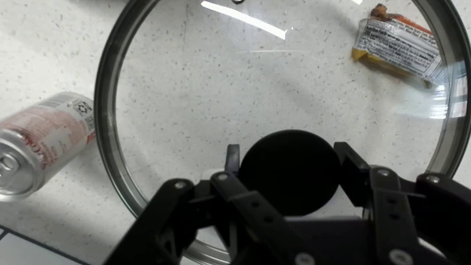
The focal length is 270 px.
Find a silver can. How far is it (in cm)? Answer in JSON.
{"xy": [51, 136], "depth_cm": 20.4}
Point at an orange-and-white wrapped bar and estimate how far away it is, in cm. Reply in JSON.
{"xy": [401, 46], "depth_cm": 23.5}
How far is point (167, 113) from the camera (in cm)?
28.2
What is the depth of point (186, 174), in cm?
31.3
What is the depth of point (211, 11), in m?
0.24
